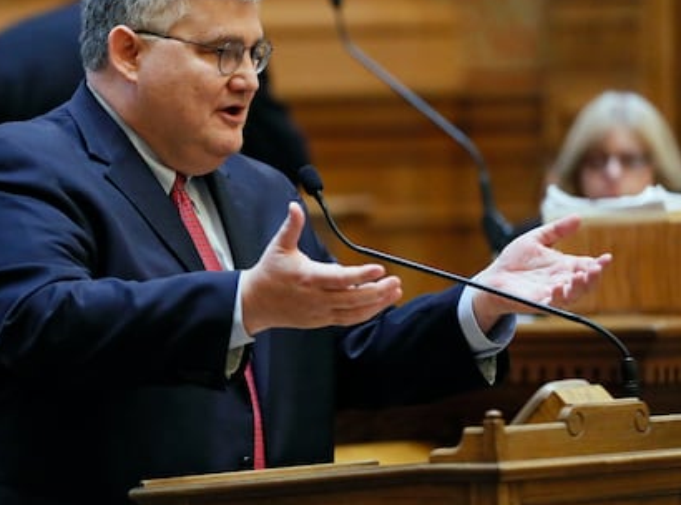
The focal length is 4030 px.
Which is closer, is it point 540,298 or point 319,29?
point 540,298

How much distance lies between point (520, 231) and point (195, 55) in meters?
3.41

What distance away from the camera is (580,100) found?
13463 mm

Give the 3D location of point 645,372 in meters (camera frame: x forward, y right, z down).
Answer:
(7.13, 0.54, 0.21)

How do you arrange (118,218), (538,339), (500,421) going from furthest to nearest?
1. (538,339)
2. (118,218)
3. (500,421)

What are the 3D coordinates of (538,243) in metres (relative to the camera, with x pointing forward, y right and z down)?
(5.53, 0.27, -0.01)

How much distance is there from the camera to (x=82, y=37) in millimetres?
5854

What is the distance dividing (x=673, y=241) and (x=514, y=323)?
1600 millimetres

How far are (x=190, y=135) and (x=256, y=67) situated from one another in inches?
6.3

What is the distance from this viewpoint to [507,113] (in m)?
13.8

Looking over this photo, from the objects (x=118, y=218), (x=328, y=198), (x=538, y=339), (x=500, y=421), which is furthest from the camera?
(x=328, y=198)

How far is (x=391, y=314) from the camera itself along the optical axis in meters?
6.10

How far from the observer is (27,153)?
5489 millimetres

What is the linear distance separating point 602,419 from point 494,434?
0.91ft

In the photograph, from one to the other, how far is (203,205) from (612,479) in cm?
132

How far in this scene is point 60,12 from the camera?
30.9 ft

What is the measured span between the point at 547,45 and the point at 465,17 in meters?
0.35

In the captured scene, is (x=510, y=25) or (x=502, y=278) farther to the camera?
(x=510, y=25)

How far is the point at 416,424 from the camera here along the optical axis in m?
7.94

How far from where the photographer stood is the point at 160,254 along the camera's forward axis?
555 centimetres

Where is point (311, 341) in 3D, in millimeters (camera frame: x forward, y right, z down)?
(5968, -43, 131)

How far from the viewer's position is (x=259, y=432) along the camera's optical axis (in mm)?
5643

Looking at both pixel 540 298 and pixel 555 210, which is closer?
pixel 540 298
